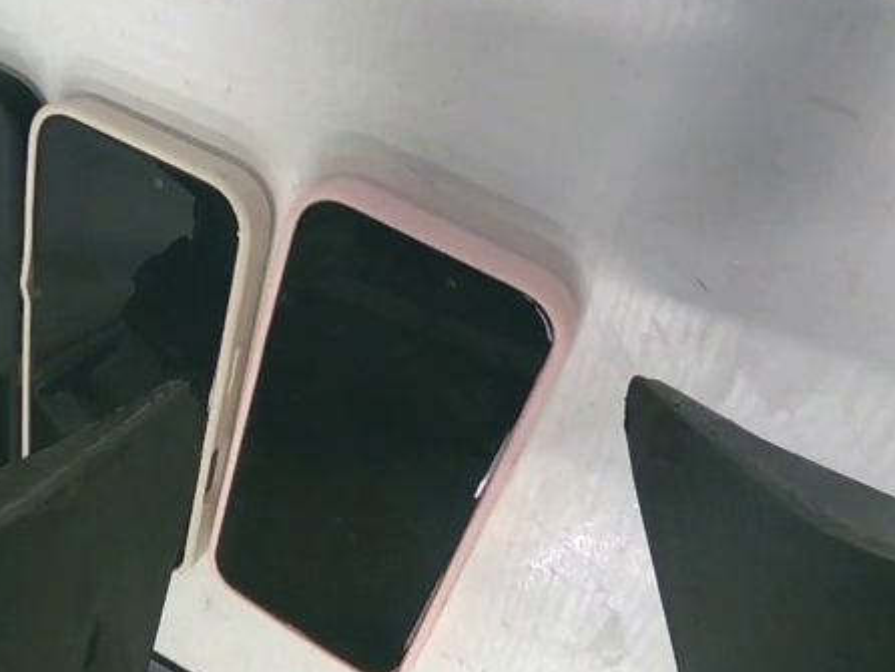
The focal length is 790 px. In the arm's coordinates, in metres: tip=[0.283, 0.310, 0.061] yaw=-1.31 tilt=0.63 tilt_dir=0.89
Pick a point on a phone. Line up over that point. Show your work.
Phone: at (410, 344)
Going straight down, the gripper lands at: (480, 321)
Gap right in the image ~ -0.019 m
Gap up in the image ~ -0.009 m
Image right, in the arm's axes = (cos(yaw), sin(yaw)) = (cos(-1.31), sin(-1.31)) = (0.258, -0.966)
Image up, in the arm's axes = (-sin(yaw), cos(yaw)) = (0.966, 0.258)
Move = gap right * image right + gap up * image up = -0.019 * (0.258, -0.966) + (-0.009) * (0.966, 0.258) = (-0.014, 0.016) m
Target = tip + move = (0.283, 0.310) + (-0.014, 0.016) = (0.269, 0.326) m
Length of the move = sqrt((-0.014)**2 + 0.016**2) = 0.021 m
Already lined up (within 0.02 m)? 0.021 >= 0.02, so no
